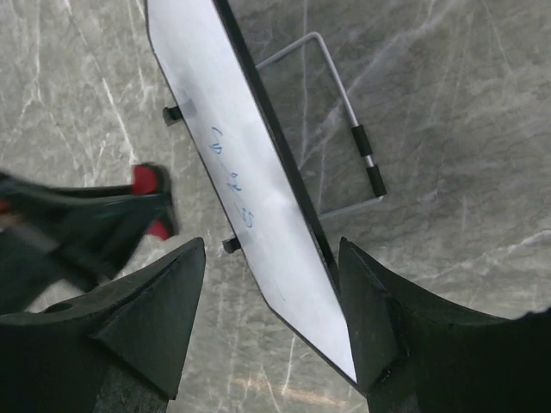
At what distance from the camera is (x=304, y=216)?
0.156 m

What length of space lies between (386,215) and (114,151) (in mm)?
347

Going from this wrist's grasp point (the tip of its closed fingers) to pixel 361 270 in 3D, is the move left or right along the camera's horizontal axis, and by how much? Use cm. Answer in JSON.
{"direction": "right", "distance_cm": 3.0}

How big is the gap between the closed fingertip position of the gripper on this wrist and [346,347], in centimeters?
7.5

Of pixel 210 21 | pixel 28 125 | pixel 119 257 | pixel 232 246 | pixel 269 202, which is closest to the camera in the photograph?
pixel 210 21

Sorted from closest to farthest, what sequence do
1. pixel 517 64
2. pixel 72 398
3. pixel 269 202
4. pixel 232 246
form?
pixel 72 398 < pixel 269 202 < pixel 517 64 < pixel 232 246

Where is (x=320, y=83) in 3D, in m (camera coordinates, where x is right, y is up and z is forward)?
(0.033, 0.104, 0.289)

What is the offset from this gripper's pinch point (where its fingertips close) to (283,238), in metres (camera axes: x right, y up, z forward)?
(0.006, -0.002, 0.051)

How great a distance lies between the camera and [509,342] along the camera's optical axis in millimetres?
39

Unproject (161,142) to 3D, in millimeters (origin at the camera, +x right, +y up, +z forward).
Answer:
(-141, 73, 393)

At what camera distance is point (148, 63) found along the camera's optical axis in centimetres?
36.5

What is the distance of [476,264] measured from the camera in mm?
278

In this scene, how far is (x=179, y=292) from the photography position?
0.113 meters

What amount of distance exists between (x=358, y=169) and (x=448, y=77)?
3.83 inches

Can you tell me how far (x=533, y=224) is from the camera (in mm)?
251

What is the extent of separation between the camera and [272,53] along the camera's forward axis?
30.0 centimetres

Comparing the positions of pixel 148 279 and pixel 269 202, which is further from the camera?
pixel 269 202

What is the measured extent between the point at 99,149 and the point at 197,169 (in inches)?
6.53

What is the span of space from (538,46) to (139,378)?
28.5 cm

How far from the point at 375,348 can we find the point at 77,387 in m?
0.066

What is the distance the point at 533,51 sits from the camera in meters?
0.221

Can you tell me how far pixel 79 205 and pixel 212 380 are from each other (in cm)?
37.0

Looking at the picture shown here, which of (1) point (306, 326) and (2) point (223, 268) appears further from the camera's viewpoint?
(2) point (223, 268)

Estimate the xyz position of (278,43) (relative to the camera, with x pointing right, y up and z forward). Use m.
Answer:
(-0.004, 0.141, 0.294)

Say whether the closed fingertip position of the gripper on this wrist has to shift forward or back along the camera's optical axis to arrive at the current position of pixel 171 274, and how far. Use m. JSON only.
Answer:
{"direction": "back", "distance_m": 0.044}

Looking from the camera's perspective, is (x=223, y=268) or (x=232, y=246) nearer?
(x=232, y=246)

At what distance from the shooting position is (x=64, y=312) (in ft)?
0.225
